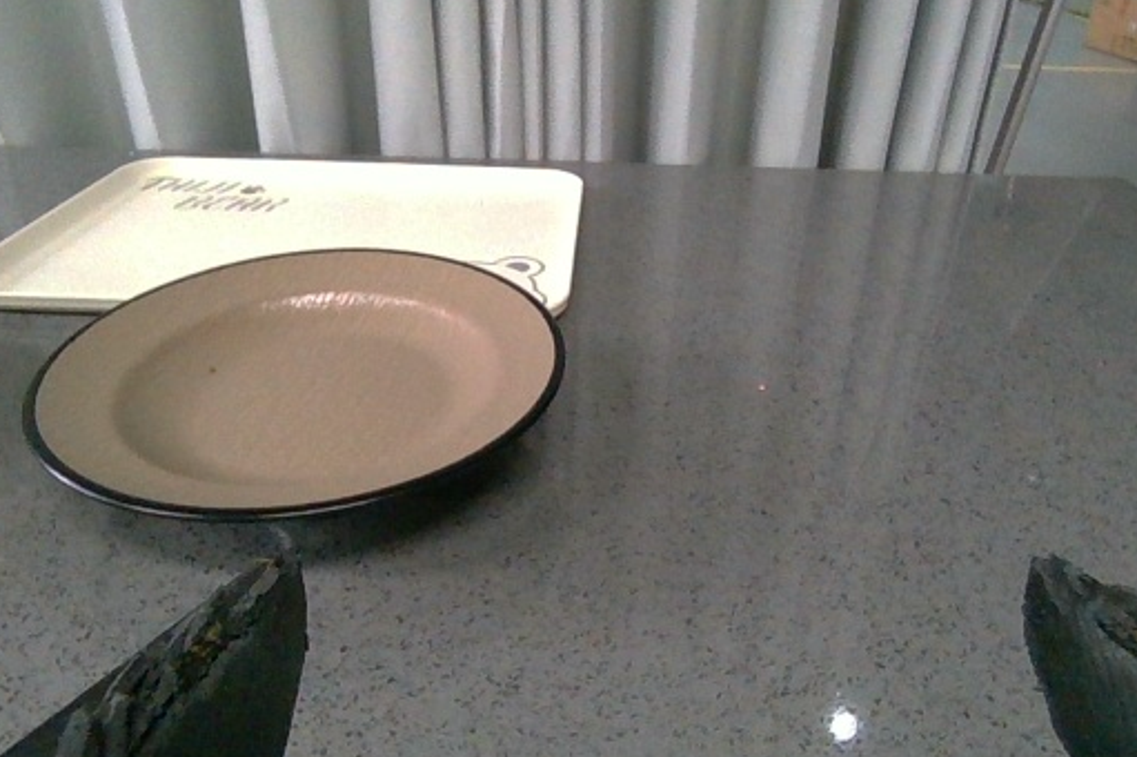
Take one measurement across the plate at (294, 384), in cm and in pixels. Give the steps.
True span ≈ 21.8 cm
Edge pixels: (26, 418), (562, 351)
Apparent span = √((562 − 26)² + (418 − 351)²) = 540 px
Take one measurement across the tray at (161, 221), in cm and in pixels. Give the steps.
True span ≈ 38.4 cm
Edge pixels: (16, 233), (575, 235)
Apparent span = √((575 − 16)² + (235 − 233)²) = 559 px
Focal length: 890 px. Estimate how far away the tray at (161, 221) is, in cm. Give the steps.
Depth = focal length × true span ÷ apparent span = 890 × 38.4 ÷ 559 = 61.1 cm
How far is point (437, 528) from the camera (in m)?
0.366
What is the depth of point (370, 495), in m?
0.310
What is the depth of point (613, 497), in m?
0.386
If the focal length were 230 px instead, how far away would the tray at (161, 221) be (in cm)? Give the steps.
Depth = focal length × true span ÷ apparent span = 230 × 38.4 ÷ 559 = 15.8 cm
